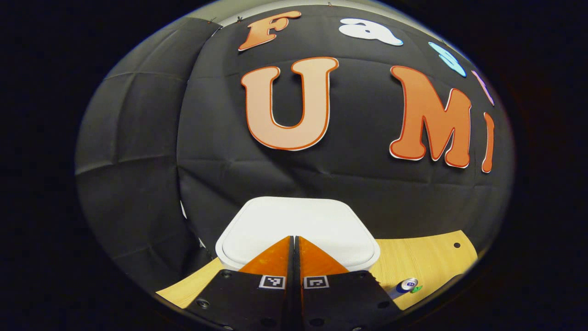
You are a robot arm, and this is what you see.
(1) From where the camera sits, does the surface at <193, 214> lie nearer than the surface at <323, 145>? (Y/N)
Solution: N
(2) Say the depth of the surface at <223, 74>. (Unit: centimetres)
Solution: 45.5
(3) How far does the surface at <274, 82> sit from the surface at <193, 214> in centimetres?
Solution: 75.8
